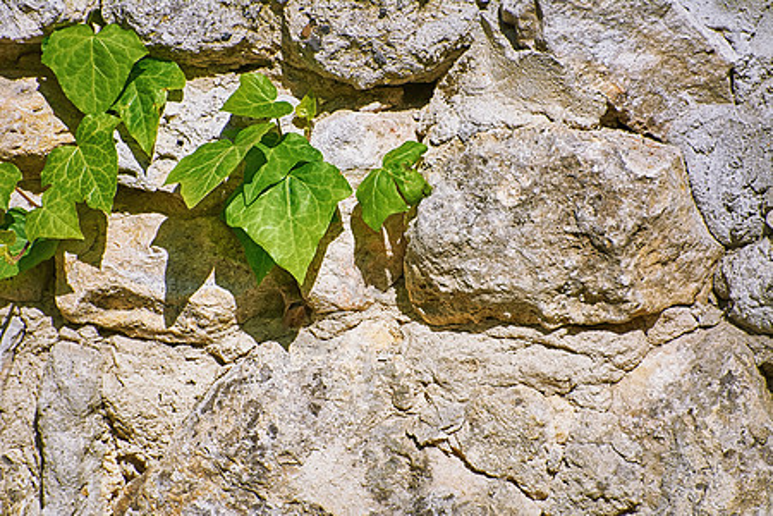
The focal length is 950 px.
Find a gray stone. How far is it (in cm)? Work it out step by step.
Pixel: (557, 231)
Edge pixels: (409, 234), (701, 224)
Apparent span = √((701 − 409)² + (234 − 224)²) = 292 px
Actual span ≈ 19.5 cm
Distance = focal length × actual span / apparent span = 950 × 19.5 / 292 = 63.4 cm
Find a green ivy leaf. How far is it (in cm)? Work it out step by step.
Pixel: (292, 214)
Edge pixels: (256, 243), (340, 174)
Apparent span = √((340 − 256)² + (243 − 174)²) = 109 px
Actual span ≈ 7.2 cm
Distance = focal length × actual span / apparent span = 950 × 7.2 / 109 = 62.8 cm
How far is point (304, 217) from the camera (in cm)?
62.8
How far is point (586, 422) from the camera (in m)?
0.650
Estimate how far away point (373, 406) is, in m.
0.677
